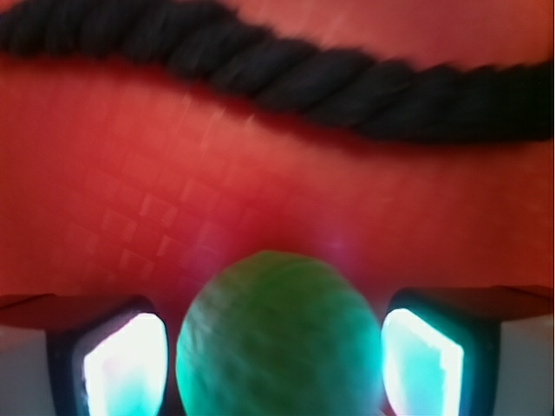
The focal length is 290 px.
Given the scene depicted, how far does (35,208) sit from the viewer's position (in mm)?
90

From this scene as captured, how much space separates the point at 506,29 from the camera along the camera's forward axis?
79mm

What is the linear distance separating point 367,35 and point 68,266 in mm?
120

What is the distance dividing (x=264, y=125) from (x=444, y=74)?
5.3cm

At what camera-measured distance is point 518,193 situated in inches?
3.36

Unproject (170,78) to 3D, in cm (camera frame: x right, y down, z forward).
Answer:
(-2.7, -3.9, 8.2)

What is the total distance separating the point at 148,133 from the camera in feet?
0.280

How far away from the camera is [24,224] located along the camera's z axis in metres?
0.091

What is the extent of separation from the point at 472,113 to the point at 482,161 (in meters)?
0.017

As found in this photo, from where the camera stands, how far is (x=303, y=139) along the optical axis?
85mm

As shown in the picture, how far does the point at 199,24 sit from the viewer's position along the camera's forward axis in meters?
0.077

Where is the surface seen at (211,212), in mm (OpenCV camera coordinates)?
(-16, 0, 89)

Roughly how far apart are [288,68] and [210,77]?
22 millimetres

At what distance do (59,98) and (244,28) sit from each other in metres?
0.060

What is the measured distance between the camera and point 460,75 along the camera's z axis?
0.254 ft

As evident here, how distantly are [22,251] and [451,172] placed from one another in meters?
0.144

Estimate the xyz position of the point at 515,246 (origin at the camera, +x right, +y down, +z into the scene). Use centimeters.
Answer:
(8.4, 1.1, 8.8)

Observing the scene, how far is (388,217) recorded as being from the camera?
8.8 centimetres
